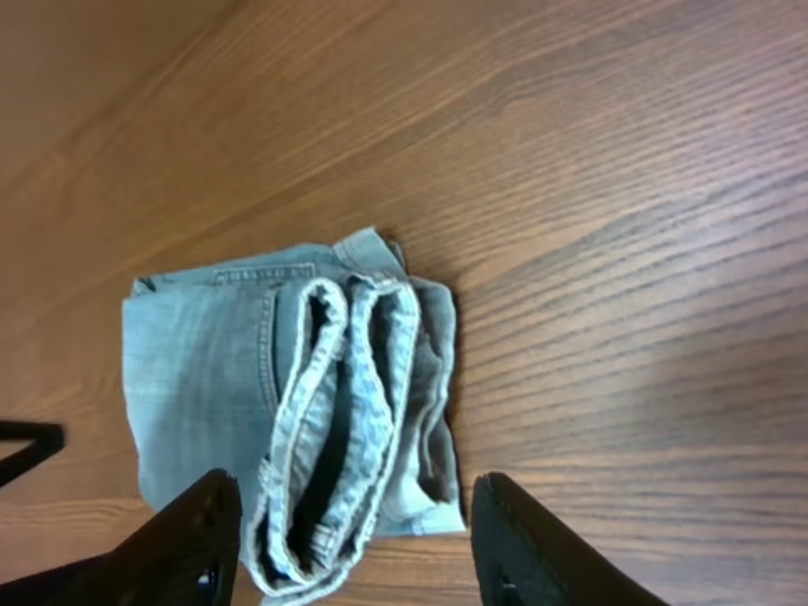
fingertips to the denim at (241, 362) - 28.6 cm
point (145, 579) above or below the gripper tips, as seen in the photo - below
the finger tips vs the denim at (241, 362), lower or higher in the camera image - lower
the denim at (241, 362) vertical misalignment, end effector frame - down 12.1 cm
